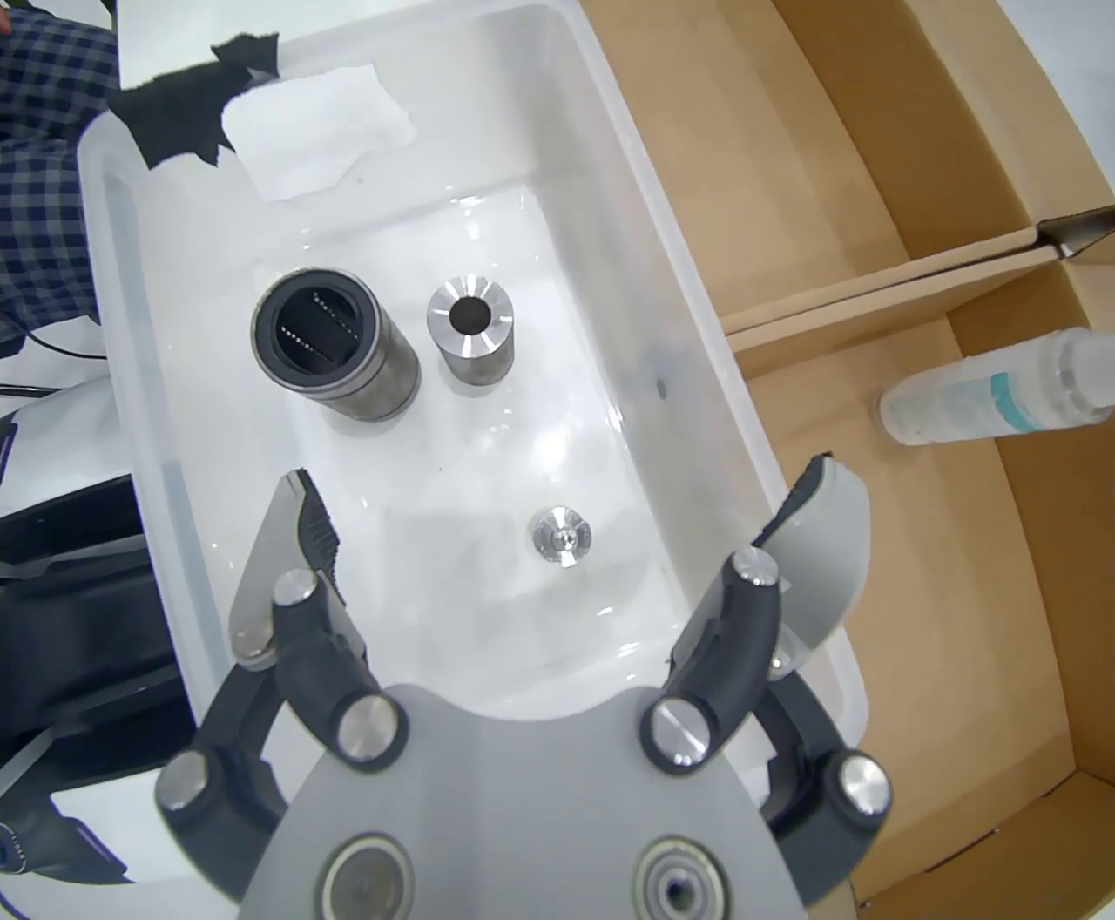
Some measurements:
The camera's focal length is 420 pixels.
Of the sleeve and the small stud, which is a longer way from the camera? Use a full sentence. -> Between the small stud and the sleeve, the one that lies farther from the camera is the small stud.
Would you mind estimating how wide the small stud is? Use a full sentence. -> To grasp the small stud, the gripper must open about 3.4 centimeters.
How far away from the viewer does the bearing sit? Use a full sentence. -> The estimated depth of the bearing from the camera is 19.9 centimeters.
